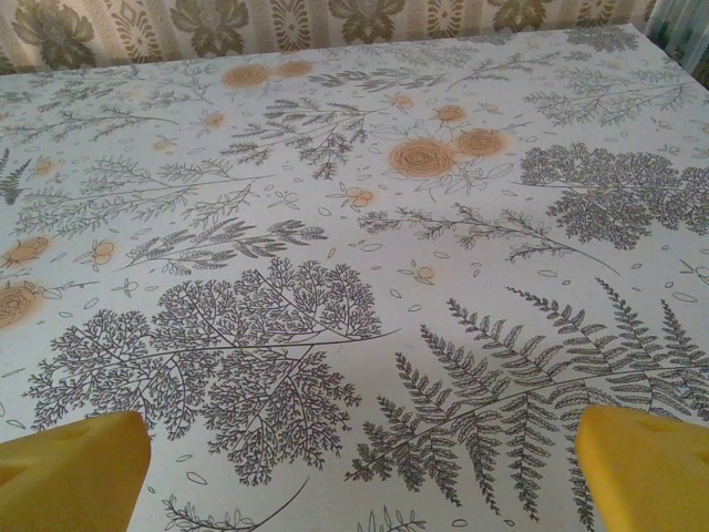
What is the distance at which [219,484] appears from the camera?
157 mm

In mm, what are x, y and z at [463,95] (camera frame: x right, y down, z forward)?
(79, -126, 321)

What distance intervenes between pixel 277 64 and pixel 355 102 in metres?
0.096

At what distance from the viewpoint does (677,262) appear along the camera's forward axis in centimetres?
21.1

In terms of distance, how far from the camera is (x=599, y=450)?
0.086 metres

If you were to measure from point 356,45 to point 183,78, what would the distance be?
0.152 meters

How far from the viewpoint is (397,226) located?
237 mm

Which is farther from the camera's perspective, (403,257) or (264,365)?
(403,257)

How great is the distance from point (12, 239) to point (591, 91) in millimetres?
396

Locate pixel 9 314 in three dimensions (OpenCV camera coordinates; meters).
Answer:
(-0.173, 0.024, 0.212)

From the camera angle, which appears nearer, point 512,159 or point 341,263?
point 341,263

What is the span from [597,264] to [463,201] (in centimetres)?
7.7

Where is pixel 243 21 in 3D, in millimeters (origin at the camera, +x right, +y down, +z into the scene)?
(-102, -217, 382)

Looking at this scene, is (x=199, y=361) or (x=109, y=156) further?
(x=109, y=156)

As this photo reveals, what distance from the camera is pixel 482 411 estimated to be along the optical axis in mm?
169

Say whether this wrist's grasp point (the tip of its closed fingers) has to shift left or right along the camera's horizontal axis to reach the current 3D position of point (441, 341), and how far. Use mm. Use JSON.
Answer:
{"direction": "right", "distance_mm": 36}

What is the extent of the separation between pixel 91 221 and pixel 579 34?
0.414m

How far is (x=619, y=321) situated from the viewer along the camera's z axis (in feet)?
0.628

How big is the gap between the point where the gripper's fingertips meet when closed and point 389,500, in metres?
0.075

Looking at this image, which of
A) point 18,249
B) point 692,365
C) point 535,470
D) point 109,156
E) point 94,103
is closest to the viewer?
point 535,470

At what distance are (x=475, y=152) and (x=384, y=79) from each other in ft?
0.377

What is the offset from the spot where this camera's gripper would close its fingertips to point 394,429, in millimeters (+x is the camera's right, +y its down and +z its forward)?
(13, 27, 73)

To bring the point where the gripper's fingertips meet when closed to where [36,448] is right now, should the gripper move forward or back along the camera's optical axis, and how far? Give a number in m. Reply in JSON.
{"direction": "back", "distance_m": 0.019}

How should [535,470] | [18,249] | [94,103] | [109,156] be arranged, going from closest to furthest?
[535,470], [18,249], [109,156], [94,103]

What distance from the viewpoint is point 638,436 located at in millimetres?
75

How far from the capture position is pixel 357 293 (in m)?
0.209

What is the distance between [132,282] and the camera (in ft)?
0.728
